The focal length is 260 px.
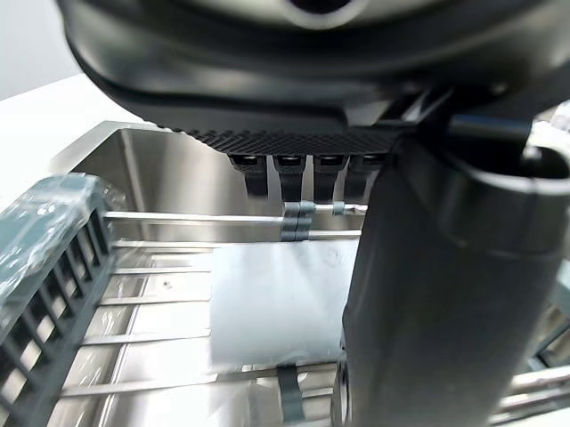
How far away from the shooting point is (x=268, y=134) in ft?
0.202

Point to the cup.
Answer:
(276, 302)

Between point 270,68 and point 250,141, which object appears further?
point 250,141

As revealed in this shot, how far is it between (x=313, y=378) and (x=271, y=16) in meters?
0.165

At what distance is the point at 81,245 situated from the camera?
18.7 centimetres

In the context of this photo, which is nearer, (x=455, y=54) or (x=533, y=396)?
(x=455, y=54)

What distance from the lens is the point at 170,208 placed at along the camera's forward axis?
0.374 metres

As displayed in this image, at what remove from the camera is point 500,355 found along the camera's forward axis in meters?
0.055

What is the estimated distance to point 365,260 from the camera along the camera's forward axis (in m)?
0.069

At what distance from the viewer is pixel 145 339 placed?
19.5cm

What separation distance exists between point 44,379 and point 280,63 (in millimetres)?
200

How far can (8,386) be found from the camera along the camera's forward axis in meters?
0.122

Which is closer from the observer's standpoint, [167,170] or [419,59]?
[419,59]

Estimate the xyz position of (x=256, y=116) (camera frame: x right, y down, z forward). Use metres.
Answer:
(-0.008, -0.022, 0.053)

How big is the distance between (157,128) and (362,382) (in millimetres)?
376

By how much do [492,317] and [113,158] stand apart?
37.8cm

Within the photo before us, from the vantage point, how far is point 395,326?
6.3 cm

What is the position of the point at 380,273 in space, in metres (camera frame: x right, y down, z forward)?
(0.020, 0.011, 0.063)
